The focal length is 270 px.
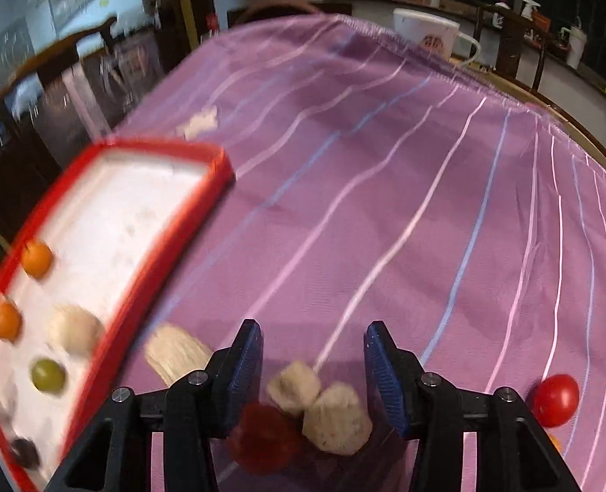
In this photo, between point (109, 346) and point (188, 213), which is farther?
point (188, 213)

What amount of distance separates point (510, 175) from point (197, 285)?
0.268m

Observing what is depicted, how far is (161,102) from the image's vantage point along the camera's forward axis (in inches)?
11.93

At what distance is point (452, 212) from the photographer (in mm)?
166

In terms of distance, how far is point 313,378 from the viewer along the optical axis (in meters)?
0.100

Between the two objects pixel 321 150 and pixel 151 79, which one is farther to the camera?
pixel 151 79

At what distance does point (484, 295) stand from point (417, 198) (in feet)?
0.262

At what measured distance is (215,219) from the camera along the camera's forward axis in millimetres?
177

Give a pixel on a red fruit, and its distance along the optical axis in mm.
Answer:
(265, 438), 86 mm

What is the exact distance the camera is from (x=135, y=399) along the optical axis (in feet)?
0.208

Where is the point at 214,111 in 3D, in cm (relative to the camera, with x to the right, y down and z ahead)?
(-10.1, -15.2, 26.8)

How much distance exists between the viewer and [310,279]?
0.147 m

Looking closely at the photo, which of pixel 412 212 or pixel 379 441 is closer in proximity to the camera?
pixel 379 441

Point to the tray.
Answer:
(162,234)

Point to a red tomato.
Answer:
(556, 399)

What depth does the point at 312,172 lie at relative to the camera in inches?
7.52

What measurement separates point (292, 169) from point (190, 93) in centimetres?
22.5

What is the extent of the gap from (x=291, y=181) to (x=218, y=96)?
182 mm

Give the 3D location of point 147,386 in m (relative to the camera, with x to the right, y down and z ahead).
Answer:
(-0.086, 0.076, 0.116)

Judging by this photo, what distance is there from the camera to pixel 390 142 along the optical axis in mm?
213
